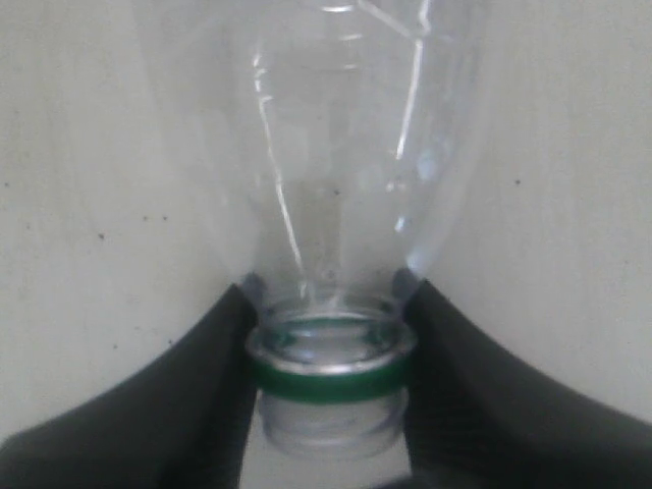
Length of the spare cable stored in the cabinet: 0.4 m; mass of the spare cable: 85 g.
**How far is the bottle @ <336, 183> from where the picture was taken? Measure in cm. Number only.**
13.1

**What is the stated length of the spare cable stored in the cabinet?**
0.4 m

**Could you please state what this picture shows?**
The picture shows a clear, empty bottle with a green ring around its neck, positioned between two dark gripper fingers over a pale, speckled surface.

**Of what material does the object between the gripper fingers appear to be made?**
It appears to be made of transparent plastic.

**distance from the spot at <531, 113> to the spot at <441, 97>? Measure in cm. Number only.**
2.3

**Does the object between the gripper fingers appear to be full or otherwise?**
It appears to be empty.

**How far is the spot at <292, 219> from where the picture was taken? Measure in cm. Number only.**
13.2

